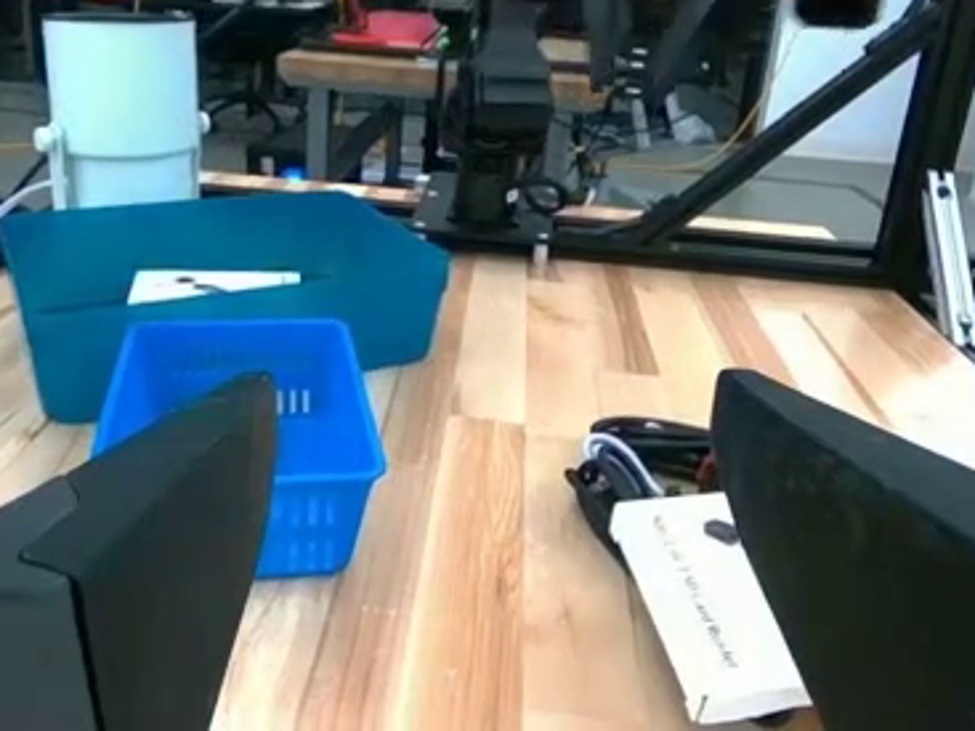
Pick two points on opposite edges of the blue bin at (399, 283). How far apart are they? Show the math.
Real span ≈ 24.3 cm
Opposite edges: (21, 321), (444, 285)
Apparent span = sqrt((444 - 21)^2 + (321 - 285)^2) = 425 px
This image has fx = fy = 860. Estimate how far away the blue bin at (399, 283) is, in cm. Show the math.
Depth = focal length * real span / apparent span = 860 * 24.3 / 425 = 49.2 cm
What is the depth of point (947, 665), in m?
0.07
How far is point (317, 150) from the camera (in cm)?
216.3
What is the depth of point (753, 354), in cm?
60.5
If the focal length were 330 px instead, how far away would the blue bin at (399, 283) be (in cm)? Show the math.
Depth = focal length * real span / apparent span = 330 * 24.3 / 425 = 18.9 cm
